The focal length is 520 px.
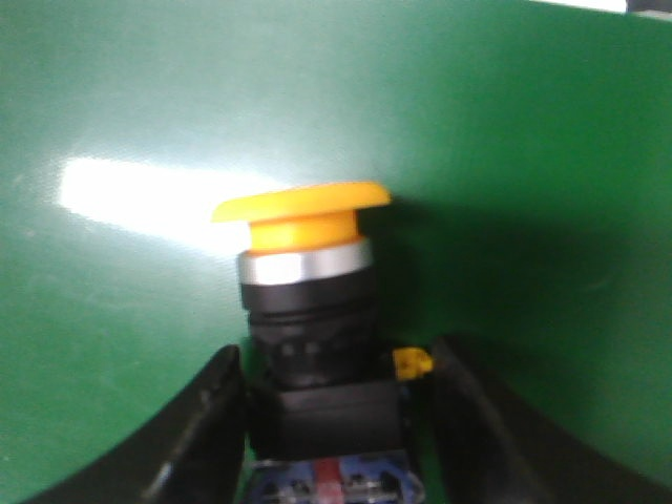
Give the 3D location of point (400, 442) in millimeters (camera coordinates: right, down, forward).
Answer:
(12, 37, 96)

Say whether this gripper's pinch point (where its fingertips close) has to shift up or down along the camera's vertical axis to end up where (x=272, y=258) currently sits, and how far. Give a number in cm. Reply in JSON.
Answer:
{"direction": "up", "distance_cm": 2.8}

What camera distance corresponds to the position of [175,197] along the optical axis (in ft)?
0.449

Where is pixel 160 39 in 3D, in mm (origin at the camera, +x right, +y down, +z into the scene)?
(-45, -52, 136)

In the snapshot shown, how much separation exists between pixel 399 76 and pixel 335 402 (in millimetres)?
83

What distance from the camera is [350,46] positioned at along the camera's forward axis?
134 millimetres

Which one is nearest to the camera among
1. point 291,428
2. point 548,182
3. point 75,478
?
point 75,478

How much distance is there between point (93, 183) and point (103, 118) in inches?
0.68

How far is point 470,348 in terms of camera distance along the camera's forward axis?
133mm

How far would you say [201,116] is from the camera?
0.446ft

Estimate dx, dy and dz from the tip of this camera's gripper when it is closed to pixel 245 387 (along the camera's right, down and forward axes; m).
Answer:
(-0.023, 0.002, 0.002)

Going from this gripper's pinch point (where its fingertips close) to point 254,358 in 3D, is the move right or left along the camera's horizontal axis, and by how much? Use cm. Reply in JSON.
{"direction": "left", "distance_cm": 2.3}

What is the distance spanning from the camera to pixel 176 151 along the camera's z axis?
0.137 m

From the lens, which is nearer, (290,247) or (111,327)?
(290,247)

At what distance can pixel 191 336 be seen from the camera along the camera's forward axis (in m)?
0.137

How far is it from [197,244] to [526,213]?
0.085m

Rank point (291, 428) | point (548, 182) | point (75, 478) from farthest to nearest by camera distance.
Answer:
point (548, 182) > point (291, 428) > point (75, 478)

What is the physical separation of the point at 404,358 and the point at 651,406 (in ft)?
0.216

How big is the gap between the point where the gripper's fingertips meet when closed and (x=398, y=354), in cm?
1.4

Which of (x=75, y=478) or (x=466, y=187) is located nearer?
(x=75, y=478)

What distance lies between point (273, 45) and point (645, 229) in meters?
0.105

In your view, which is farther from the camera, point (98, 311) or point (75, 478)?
point (98, 311)

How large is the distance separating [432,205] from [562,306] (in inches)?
1.63

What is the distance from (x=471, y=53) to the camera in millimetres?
132

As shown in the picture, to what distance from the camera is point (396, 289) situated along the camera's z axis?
0.134m

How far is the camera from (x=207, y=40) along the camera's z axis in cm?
13.6

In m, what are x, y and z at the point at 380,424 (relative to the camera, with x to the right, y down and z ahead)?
(0.009, 0.034, 0.096)
